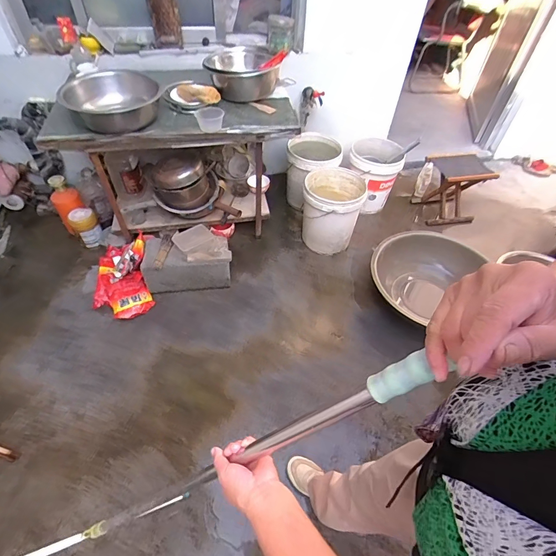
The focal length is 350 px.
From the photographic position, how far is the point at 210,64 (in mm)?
1492

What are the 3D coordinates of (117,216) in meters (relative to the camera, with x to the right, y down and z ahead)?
(-0.744, -0.284, 1.602)

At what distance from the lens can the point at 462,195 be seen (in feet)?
7.166

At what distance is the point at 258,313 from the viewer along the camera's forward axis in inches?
62.60

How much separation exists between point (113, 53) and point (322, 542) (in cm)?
199.1

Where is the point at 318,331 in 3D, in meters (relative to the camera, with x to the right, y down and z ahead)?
(0.182, 0.239, 1.543)

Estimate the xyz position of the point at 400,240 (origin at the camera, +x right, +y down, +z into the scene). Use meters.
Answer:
(0.607, -0.188, 1.711)

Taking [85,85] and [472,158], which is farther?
[472,158]

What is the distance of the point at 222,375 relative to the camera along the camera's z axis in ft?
4.565

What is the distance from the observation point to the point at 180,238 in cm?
154.6

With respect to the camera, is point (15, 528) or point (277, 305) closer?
point (15, 528)

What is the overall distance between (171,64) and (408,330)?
1.707 metres

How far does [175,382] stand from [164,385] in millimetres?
41

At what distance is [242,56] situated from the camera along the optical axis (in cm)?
157.1

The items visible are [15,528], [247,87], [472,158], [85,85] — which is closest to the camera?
[15,528]

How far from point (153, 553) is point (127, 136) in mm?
1386

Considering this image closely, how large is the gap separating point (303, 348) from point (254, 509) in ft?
3.609

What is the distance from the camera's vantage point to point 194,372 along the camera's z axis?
4.586 feet

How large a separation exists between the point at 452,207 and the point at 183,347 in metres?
1.841

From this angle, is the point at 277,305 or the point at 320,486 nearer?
the point at 320,486

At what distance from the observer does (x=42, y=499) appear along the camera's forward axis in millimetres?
1095

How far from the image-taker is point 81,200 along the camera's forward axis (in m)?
1.761

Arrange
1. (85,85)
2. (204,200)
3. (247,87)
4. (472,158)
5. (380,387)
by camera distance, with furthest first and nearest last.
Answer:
1. (472,158)
2. (204,200)
3. (247,87)
4. (85,85)
5. (380,387)
